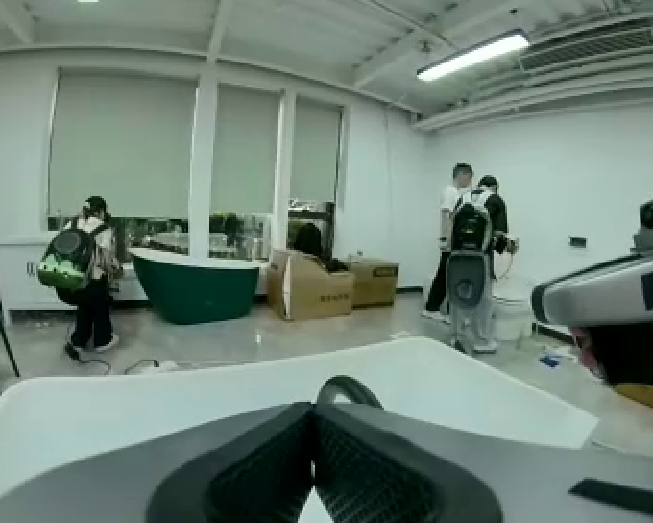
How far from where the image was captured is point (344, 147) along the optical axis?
358.6 cm

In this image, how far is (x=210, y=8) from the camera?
1.94 meters

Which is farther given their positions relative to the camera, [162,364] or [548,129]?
[548,129]

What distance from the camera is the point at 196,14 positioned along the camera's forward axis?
1992 millimetres

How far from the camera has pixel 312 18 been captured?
7.081ft

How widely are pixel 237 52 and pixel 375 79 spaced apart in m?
1.69

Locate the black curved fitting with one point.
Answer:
[348,395]

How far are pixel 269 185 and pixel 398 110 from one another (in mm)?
2209

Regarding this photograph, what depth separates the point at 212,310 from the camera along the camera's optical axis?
244.6 centimetres

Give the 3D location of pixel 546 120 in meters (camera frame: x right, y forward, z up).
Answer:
(2.491, 2.690, 1.587)

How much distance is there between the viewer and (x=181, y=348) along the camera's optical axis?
1937 millimetres

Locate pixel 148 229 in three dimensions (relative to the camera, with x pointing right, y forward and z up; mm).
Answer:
(-1867, 2752, 340)

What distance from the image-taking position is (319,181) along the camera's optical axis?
11.819 ft

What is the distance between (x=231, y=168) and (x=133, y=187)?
105.7 cm

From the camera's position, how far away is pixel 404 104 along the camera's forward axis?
11.945 ft

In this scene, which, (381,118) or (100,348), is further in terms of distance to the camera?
(381,118)

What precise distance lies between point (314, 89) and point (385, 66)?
94.0cm

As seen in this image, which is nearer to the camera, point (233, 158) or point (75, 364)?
point (75, 364)
